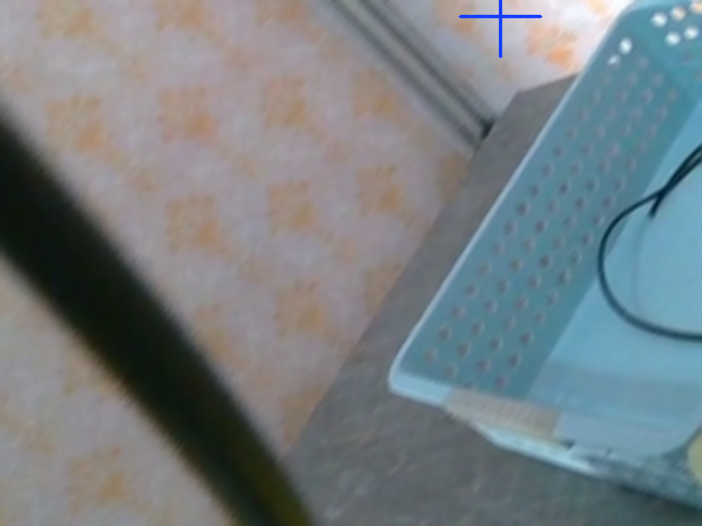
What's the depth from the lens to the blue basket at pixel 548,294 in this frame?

49.9 centimetres.

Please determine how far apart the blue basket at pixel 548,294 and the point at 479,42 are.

35.1 centimetres.

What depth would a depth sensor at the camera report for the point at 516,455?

46.9 centimetres.

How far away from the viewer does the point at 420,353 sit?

46.3 centimetres.

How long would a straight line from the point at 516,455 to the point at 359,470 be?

14.6 centimetres.

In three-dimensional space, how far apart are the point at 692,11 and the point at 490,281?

20.3 centimetres.

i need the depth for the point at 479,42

77.3 centimetres.

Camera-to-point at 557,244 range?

50.3 centimetres.

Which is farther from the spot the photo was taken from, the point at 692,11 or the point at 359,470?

The point at 359,470.

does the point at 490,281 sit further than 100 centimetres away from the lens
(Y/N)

N.

